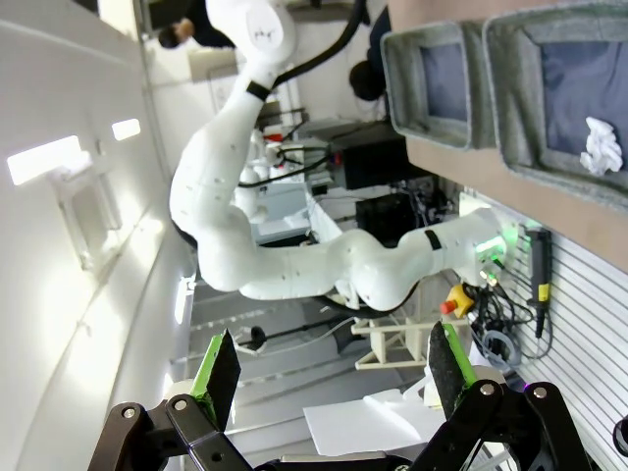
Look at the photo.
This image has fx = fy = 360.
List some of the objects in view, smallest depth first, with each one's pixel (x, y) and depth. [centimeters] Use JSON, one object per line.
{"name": "crumpled white tissue", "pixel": [602, 154], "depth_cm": 31.9}
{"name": "gray fabric bin", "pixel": [550, 70], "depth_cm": 37.2}
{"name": "gray fabric bin", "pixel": [437, 82], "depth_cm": 66.9}
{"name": "white paper sheet", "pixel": [356, 426], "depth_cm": 97.0}
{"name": "red emergency stop button", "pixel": [448, 306], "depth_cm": 101.1}

